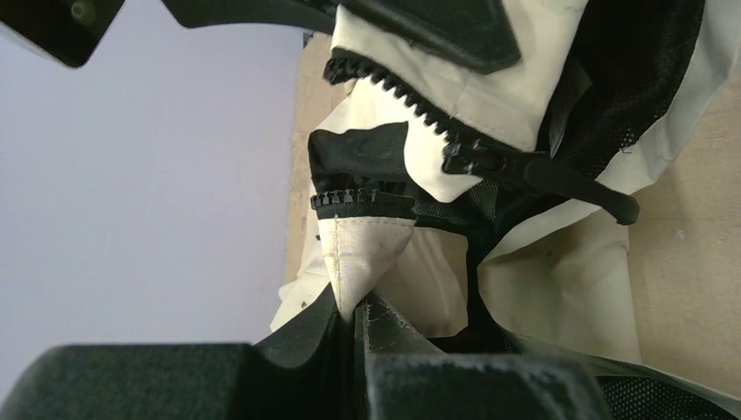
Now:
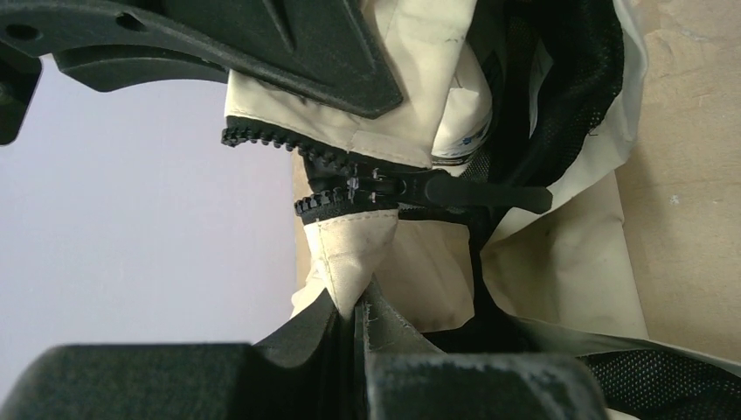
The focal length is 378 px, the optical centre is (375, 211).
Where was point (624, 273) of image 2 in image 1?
[623, 300]
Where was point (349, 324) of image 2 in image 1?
on the gripper
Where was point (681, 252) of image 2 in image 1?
[681, 285]
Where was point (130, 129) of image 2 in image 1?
[134, 102]
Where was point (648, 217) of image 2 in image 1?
[653, 248]
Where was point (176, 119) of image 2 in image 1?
[182, 98]
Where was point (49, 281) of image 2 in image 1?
[32, 248]
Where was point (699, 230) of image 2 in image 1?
[701, 266]
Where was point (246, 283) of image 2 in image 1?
[234, 271]
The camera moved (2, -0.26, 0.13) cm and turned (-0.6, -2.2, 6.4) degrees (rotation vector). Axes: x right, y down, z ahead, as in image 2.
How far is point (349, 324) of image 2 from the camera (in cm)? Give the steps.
Match in image 1: it moves with the camera, so can't triangulate
Depth ≈ 9.3 cm
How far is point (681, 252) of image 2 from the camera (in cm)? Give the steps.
Match in image 1: (681, 285)
Lens distortion: small
Corrected for the turn = (681, 285) rotated by (0.6, 2.2, -6.4) degrees = (712, 247)
Shift in x = 712 − 681 = 31 px
Pixels from centre = 712 − 375 = 337 px
Depth = (focal length × move right − pixels from centre × move ahead) / shift = (378 × 2 − 337 × 0.13) / 31 = (756 − 43.81) / 31 = 712.19 / 31 = 23.0 cm
